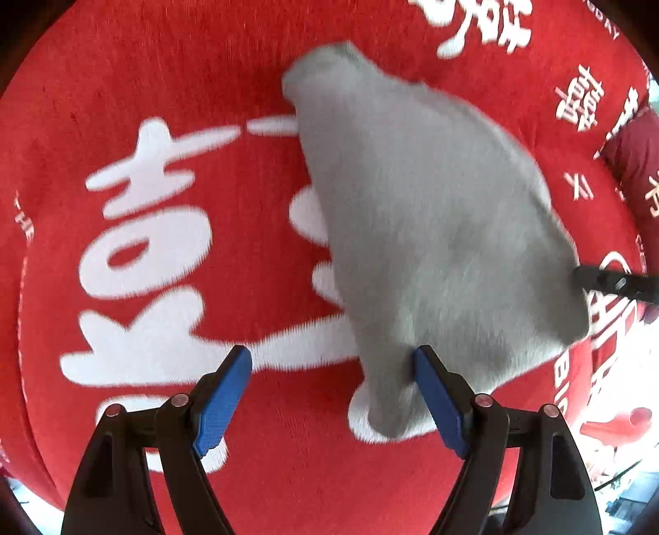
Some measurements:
How far from the camera would you say the folded grey knit garment at x=433, y=231 is? Tell me briefly. -> 4.8 in from the camera.
depth from camera for the surface at x=370, y=260
Tell me briefly. -> 4.7 in from the camera.
Find the distance between the surface at x=188, y=287 and the camera. Tell me briefly. -> About 6.0 in from the camera.
